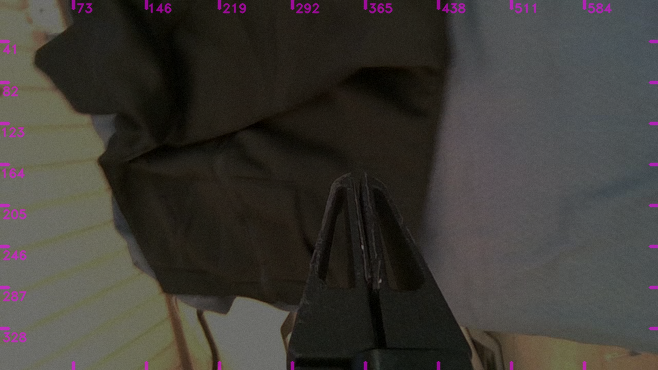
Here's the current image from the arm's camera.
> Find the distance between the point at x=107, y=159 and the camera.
Roughly 18.4 inches
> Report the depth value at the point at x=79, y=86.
Roughly 19.8 inches
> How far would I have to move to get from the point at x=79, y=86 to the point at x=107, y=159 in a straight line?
Roughly 5.4 inches
